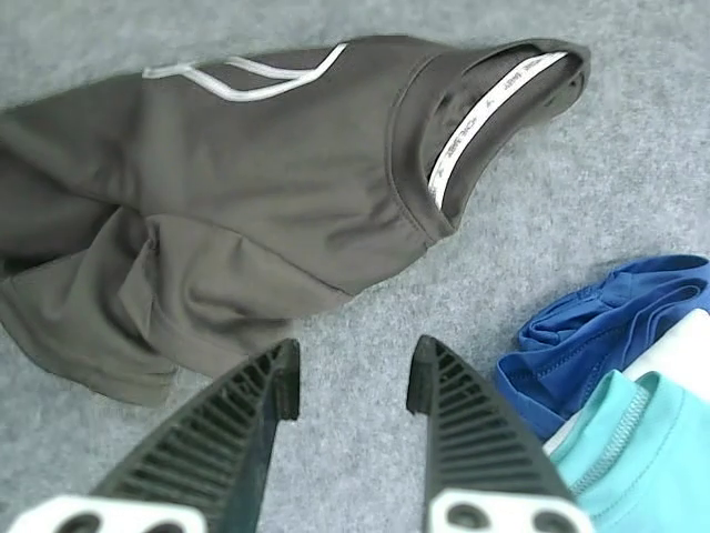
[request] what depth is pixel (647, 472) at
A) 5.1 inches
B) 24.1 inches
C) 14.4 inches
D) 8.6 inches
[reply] D)
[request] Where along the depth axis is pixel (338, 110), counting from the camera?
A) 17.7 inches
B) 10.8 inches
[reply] B)
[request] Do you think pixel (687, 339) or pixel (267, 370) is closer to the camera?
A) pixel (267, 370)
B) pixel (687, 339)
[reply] A)
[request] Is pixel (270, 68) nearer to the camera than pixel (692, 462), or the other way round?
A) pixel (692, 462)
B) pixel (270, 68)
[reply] A)
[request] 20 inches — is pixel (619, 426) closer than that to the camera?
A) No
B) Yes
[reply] B)
